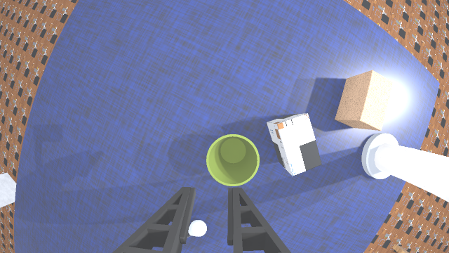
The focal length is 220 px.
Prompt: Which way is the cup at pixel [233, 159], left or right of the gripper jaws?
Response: Going by the photo, right.

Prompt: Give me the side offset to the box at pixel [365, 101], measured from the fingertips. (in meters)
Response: 0.207 m to the right, roughly.

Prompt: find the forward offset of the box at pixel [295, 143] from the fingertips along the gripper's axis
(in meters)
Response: 0.159 m forward.

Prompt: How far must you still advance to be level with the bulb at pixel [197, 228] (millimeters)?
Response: About 169 mm, forward only.

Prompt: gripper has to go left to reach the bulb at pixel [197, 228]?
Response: Yes.

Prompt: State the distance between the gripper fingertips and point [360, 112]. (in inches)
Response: The gap is 10.7 in.

